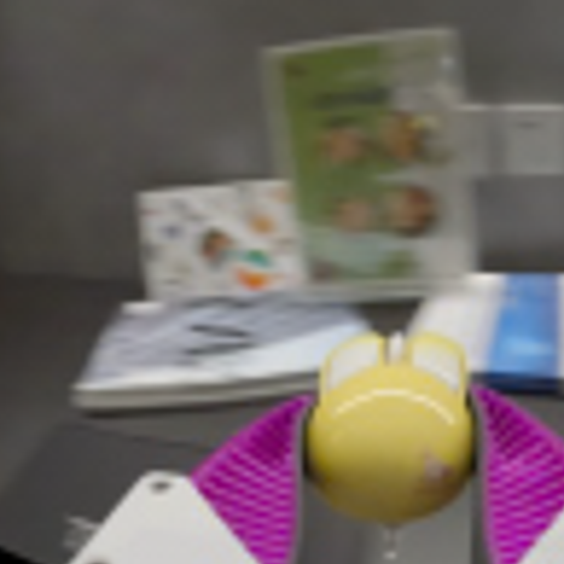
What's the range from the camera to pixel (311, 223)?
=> Pixel (311, 223) appears at a camera distance of 0.609 meters.
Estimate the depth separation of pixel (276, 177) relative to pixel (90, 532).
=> The extra depth of pixel (276, 177) over pixel (90, 532) is 0.354 meters.
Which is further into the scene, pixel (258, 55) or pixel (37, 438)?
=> Between pixel (37, 438) and pixel (258, 55), the one that lies farther from the camera is pixel (258, 55).
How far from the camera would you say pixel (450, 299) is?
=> From where the picture was taken, pixel (450, 299) is about 0.564 meters away.
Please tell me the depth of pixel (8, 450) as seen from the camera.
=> Seen from the camera, pixel (8, 450) lies at a depth of 0.407 meters.
